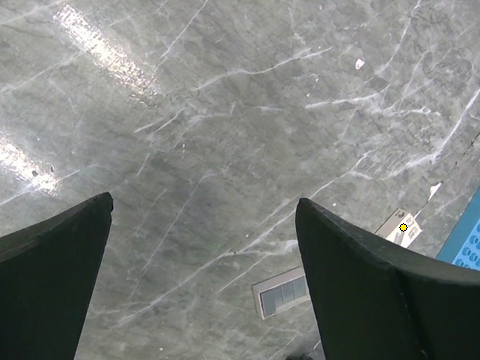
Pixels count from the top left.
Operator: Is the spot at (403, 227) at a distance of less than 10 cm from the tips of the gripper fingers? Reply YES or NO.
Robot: NO
